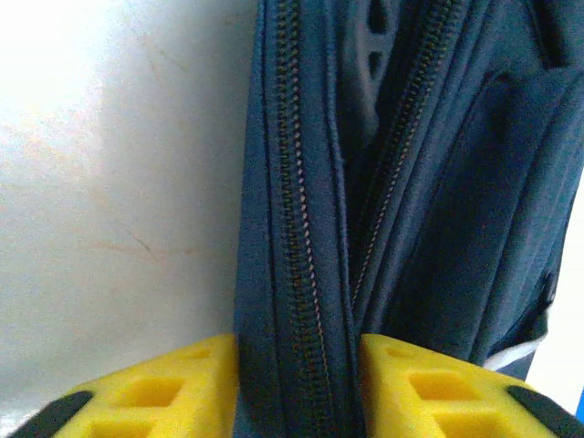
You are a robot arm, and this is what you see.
- To remove the part of the bag at column 412, row 171 from the shot by discarding one half, left or right, which half goes?
= right
- A puck slides from the partly zipper at column 436, row 36 horizontally toward the left border of the image. Will it go over the image's central vertical line?
= yes
- If the partly zipper at column 436, row 36 were knocked straight sideways toward the farther of the photo's left and right edges, which edge would it head for, right or left?
= left
